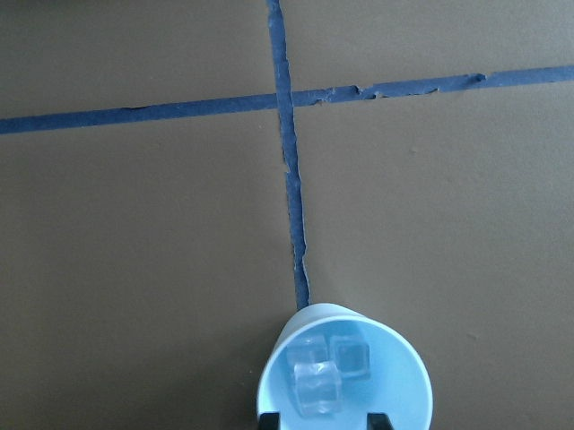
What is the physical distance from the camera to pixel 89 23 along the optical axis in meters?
0.266

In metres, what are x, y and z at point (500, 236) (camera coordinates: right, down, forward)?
(0.137, 0.015, 0.268)

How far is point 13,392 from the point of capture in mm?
262

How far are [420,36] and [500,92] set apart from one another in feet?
0.209

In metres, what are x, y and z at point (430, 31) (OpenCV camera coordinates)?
(0.093, -0.118, 0.269)

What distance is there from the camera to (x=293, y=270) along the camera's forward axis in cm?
26.6

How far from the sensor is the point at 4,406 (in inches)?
10.31

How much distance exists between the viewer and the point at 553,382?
0.267 metres

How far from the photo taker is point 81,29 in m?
0.266

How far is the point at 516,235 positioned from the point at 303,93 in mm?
165

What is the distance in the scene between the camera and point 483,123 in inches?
10.59

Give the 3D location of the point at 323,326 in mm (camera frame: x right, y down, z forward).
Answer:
(22, 70, 258)

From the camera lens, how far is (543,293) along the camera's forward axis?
268 millimetres

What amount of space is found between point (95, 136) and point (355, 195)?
0.561 ft

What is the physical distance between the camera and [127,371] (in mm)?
263

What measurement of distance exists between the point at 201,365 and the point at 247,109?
16.6 cm

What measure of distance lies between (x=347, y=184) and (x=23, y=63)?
0.728 feet

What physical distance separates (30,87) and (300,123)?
0.175 meters
